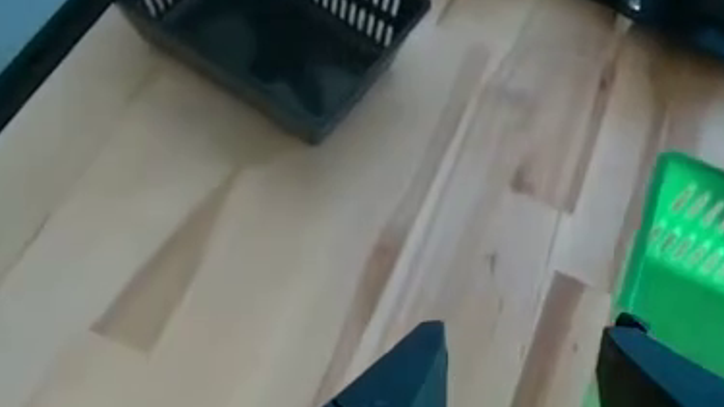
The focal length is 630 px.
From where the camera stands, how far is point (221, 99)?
0.402m

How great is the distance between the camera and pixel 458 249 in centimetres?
36.7

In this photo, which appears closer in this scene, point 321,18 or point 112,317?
point 112,317

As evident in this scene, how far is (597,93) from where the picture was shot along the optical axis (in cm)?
42.5

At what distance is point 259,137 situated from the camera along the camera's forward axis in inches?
15.42

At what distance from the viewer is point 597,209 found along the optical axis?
385 mm

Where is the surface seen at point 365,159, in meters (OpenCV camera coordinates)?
(0.004, -0.027, 0.390)

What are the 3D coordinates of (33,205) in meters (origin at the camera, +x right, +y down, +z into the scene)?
(-0.171, 0.002, 0.364)

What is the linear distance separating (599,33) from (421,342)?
0.421 meters

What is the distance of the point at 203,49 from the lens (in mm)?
382

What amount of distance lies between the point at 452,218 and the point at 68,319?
0.689 feet

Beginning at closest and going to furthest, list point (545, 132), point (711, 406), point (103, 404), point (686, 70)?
point (711, 406) → point (103, 404) → point (545, 132) → point (686, 70)

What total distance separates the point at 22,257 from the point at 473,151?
0.839 ft

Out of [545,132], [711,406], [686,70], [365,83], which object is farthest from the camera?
[686,70]

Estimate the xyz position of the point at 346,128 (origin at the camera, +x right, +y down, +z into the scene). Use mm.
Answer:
(-8, -46, 399)

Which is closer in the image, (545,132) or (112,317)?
(112,317)

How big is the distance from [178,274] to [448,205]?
0.513 feet

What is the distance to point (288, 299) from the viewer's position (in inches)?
13.72

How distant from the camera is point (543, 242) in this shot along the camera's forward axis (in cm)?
37.2

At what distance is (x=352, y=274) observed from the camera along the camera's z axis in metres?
0.357

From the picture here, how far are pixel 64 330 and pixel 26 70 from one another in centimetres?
15.9

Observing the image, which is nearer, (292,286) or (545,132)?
(292,286)

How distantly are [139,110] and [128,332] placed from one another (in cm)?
13.3
